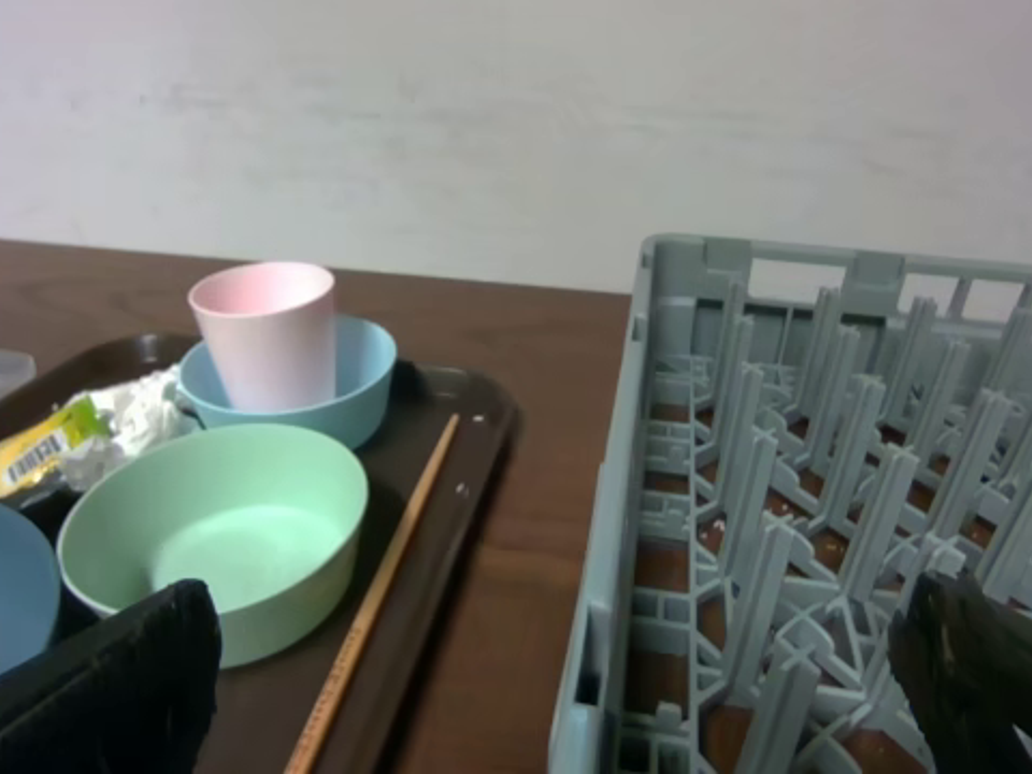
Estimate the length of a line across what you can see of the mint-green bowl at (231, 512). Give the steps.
Physical span ≈ 11.6 cm
Opposite edges: (106, 480), (348, 582)
Span in pixels = sqrt((348 - 106)^2 + (582 - 480)^2) = 263 px
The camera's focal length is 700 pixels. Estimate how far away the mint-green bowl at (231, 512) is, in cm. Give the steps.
Distance from the camera = focal length * physical span / span in pixels = 700 * 11.6 / 263 = 30.9 cm
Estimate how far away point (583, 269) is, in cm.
60.7
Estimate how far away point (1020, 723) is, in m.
0.073
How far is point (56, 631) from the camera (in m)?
0.241
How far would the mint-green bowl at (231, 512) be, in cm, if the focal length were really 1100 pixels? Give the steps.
Distance from the camera = focal length * physical span / span in pixels = 1100 * 11.6 / 263 = 48.5 cm
